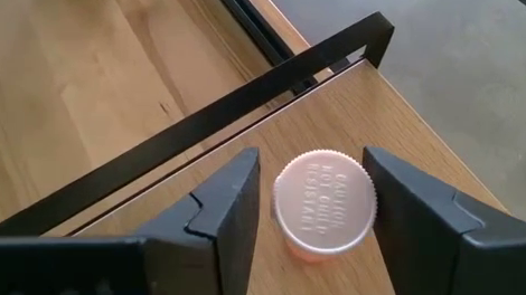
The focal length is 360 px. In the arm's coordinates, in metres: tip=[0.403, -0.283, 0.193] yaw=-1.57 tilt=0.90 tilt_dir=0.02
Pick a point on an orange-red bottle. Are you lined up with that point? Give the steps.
Orange-red bottle: at (325, 201)
Where the gripper would land if it went straight down: (318, 160)
Gap right in the picture ≈ 0.000 m
Gap up in the picture ≈ -0.017 m
Picture right, in the arm's axes = (cos(yaw), sin(yaw)) = (cos(-1.57), sin(-1.57)) = (0.001, -1.000)
Picture up, in the arm's axes = (-sin(yaw), cos(yaw)) = (1.000, 0.001)
Move = gap right × picture right + gap up × picture up = 0.000 × (0.001, -1.000) + (-0.017) × (1.000, 0.001) = (-0.017, 0.000) m
Target = tip + move = (0.403, -0.283) + (-0.017, 0.000) = (0.386, -0.283) m
Length of the move = √((-0.017)² + 0.000²) = 0.017 m
Lined up (within 0.02 m)? 0.017 < 0.02, so yes
